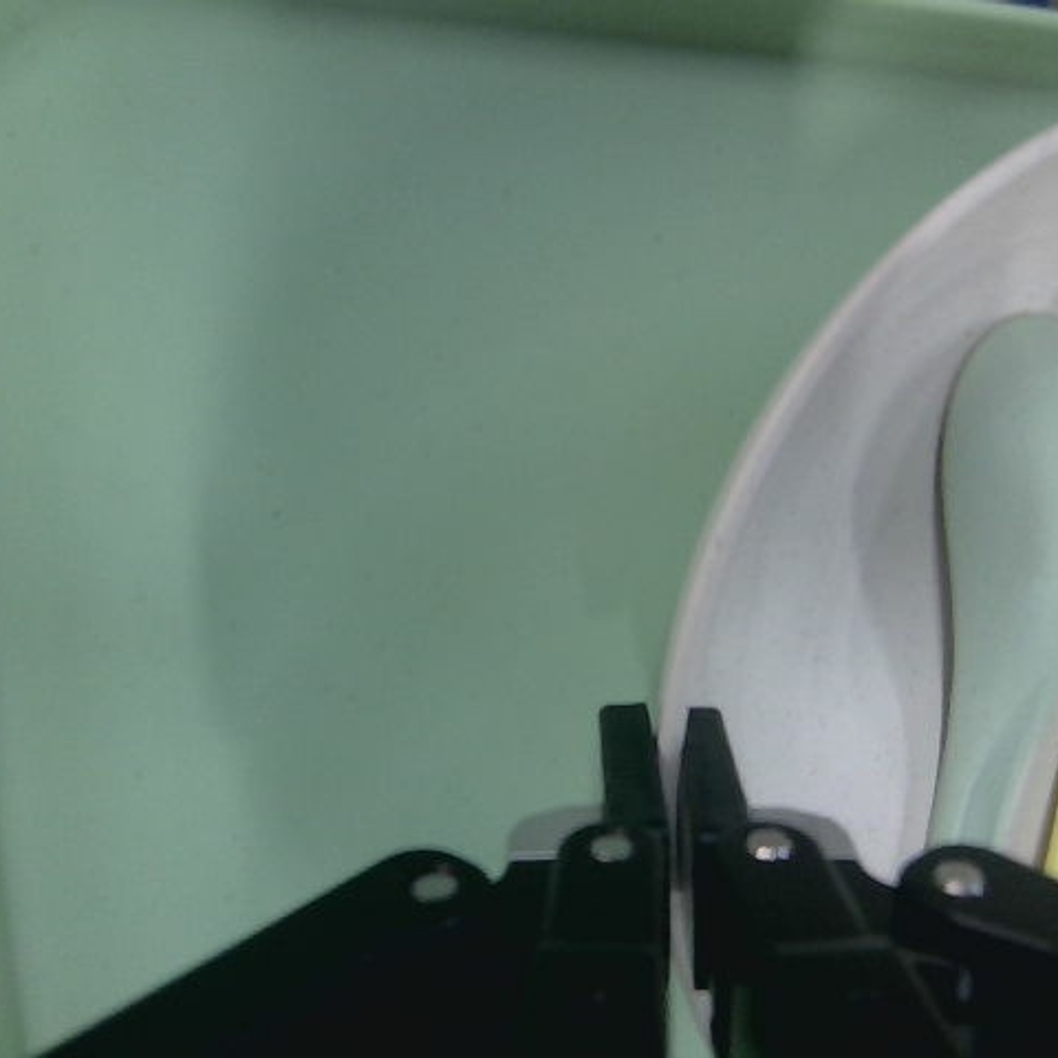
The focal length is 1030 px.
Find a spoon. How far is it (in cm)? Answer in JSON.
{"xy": [1034, 463], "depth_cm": 19.0}
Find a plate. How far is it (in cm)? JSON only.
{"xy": [814, 618], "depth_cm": 19.5}
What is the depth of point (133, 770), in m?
0.165
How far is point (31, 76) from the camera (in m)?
0.143
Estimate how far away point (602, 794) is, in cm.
13.0
